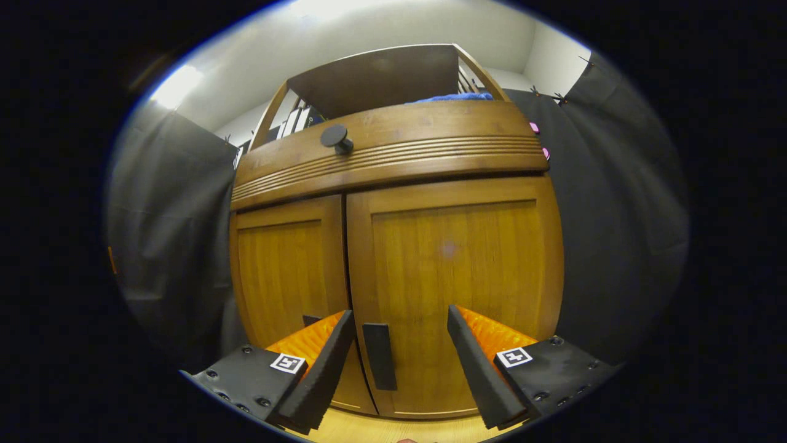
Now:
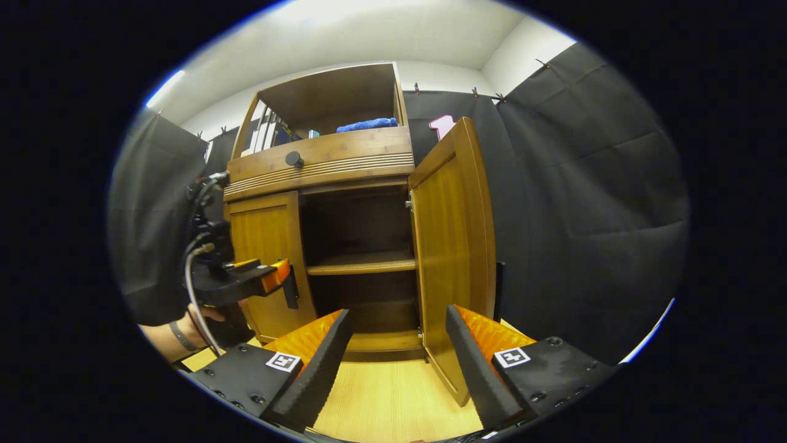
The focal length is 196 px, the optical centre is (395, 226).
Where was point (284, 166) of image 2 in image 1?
[319, 152]
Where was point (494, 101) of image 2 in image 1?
[556, 101]
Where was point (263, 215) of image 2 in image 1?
[282, 235]
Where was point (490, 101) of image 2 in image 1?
[552, 101]
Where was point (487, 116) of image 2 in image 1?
[555, 117]
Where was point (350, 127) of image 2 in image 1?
[424, 101]
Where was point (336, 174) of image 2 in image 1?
[415, 164]
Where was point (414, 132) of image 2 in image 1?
hidden
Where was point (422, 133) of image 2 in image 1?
hidden
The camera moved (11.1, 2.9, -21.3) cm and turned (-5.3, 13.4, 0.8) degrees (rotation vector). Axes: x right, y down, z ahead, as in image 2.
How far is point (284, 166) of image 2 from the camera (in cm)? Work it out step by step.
Same point in image 1: (319, 152)
Lens distortion: too large to triangulate
Estimated depth ≈ 44.2 cm
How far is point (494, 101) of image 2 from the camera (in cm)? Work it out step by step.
Same point in image 1: (556, 101)
Lens distortion: too large to triangulate
Estimated depth ≈ 96.8 cm
